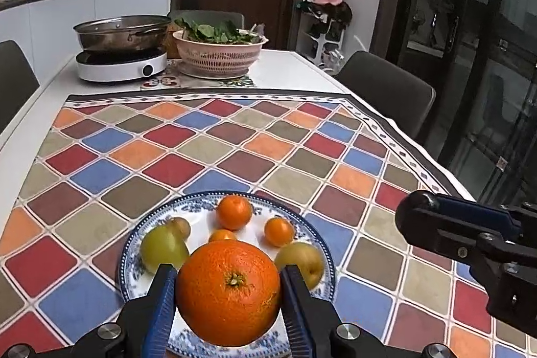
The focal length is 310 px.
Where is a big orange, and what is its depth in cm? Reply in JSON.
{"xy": [227, 287], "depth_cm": 9.9}
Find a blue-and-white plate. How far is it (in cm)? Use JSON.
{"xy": [199, 206], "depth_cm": 37.3}
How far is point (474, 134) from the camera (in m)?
1.149
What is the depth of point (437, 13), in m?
1.921
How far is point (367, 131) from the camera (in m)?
0.619
